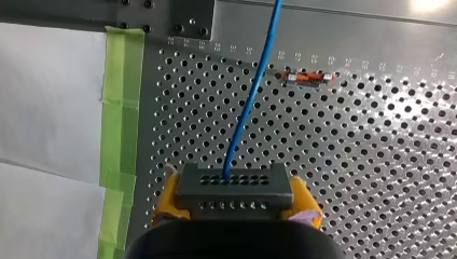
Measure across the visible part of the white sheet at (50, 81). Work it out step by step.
Physical size ≈ 19.8 cm
Edge pixels: (45, 170), (53, 28)
Apparent size = √((53 - 45)² + (170 - 28)²) = 142 px
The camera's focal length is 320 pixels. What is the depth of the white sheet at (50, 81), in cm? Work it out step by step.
Distance from the camera = focal length · physical size / apparent size = 320 · 19.8 / 142 = 44.6 cm
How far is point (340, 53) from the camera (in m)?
0.391
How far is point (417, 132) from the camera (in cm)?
39.8
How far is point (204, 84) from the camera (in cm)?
41.7
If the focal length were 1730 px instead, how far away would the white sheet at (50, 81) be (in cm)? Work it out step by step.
Distance from the camera = focal length · physical size / apparent size = 1730 · 19.8 / 142 = 241.2 cm
